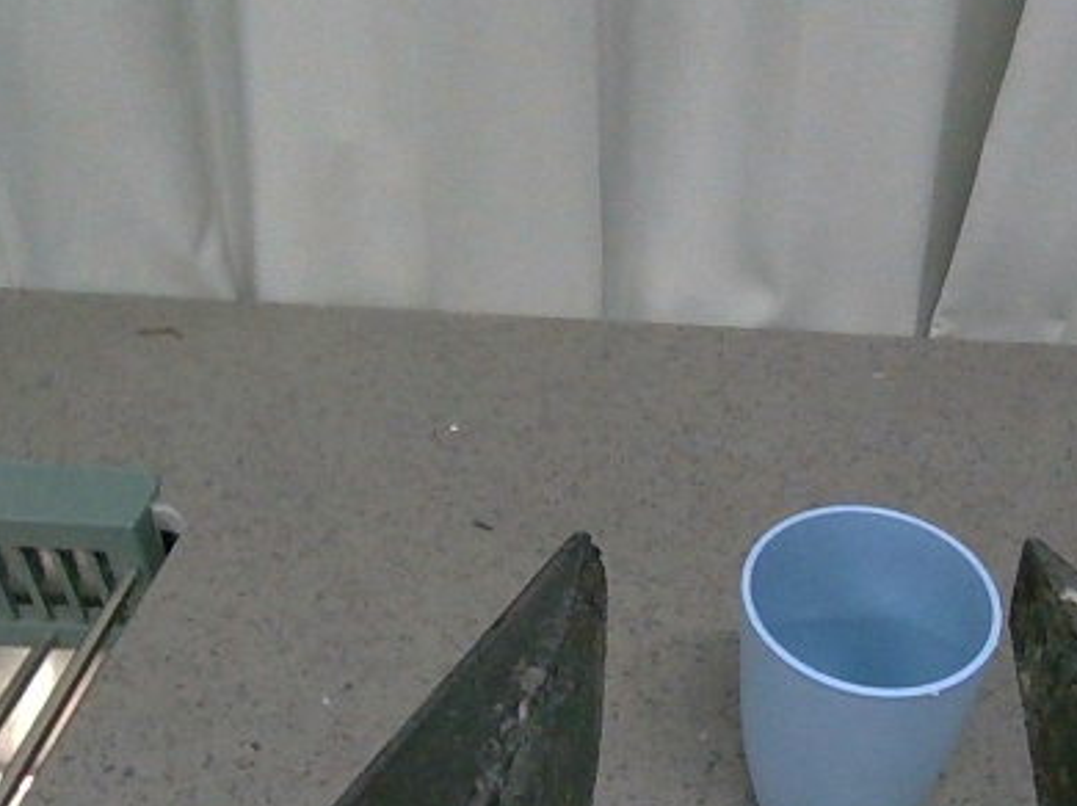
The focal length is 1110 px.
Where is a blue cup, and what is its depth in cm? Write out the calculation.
Position in the image: (862, 713)
Endpoints: (741, 683), (984, 683)
Size in the image = 984 - 741 = 243 px
Real size: about 7.3 cm
Distance = focal length * real size / size in the image = 1110 * 7.3 / 243 = 33.3 cm
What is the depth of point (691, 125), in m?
0.604
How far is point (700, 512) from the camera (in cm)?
52.1
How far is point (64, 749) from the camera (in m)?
0.397
